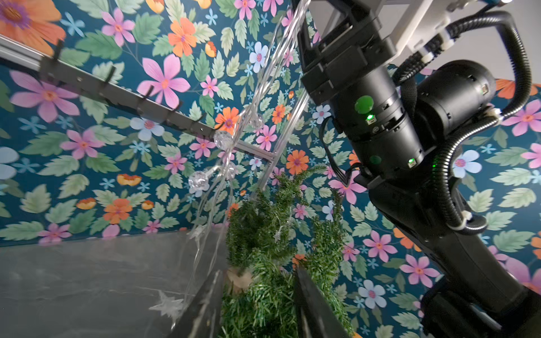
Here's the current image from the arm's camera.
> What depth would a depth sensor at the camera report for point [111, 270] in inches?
Point [111, 270] sits 19.3 inches from the camera.
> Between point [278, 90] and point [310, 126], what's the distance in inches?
Taking depth into account, point [278, 90] and point [310, 126] are 9.4 inches apart.
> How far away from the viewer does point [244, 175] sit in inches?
Point [244, 175] appears at a camera distance of 35.9 inches.
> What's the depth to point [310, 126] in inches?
Point [310, 126] is at a depth of 36.4 inches.
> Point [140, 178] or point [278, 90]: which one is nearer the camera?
Comparing point [140, 178] with point [278, 90], the nearer to the camera is point [140, 178].
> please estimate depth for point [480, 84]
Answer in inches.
The range from the camera to point [480, 84] is 6.9 inches.
